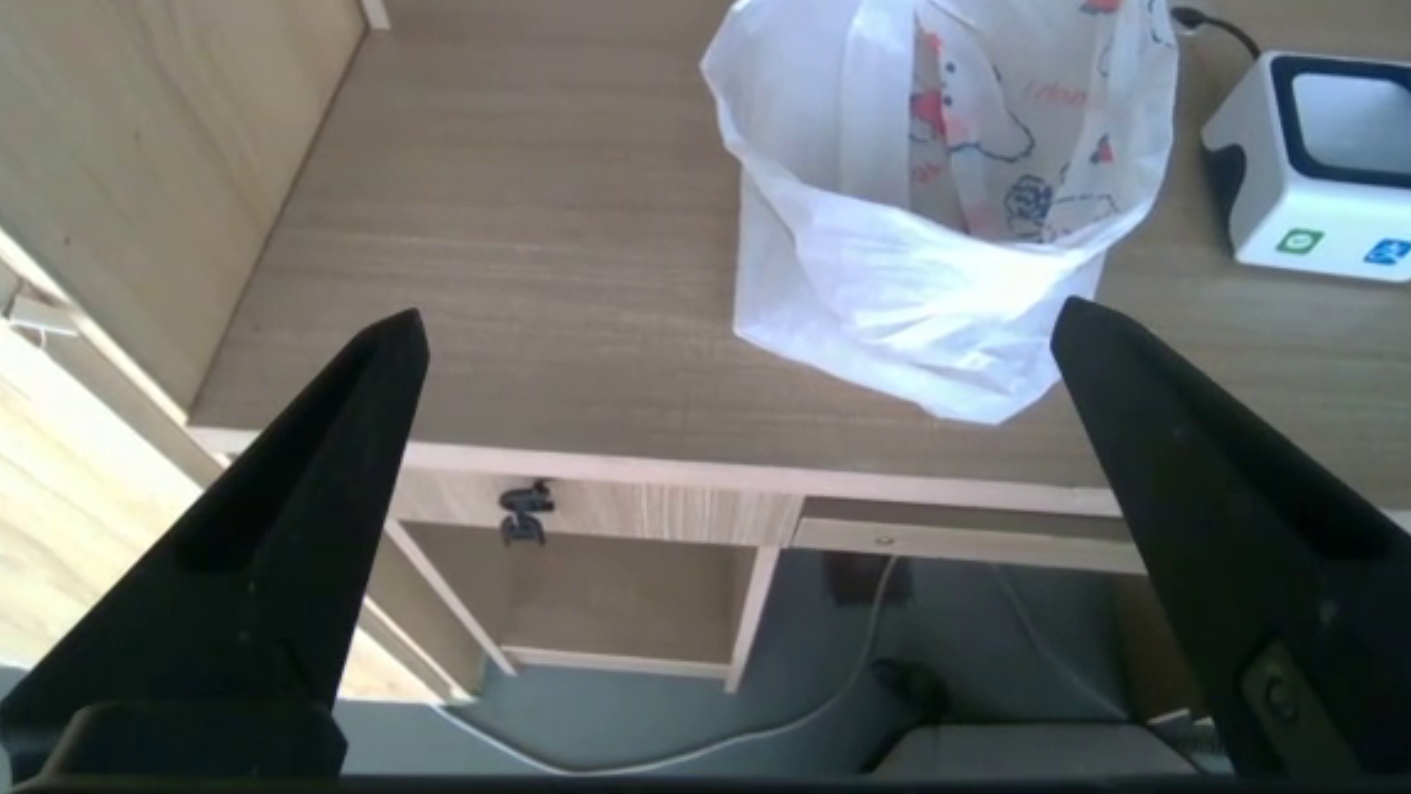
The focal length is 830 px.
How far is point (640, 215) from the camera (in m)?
0.469
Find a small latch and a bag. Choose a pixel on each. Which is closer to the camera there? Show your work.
Small latch: pixel (527, 502), depth ≈ 42.4 cm
Bag: pixel (937, 67), depth ≈ 50.7 cm
Comparison: 42.4 < 50.7
Closer to the camera: small latch
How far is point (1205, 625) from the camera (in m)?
0.094
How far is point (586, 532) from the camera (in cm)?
50.7
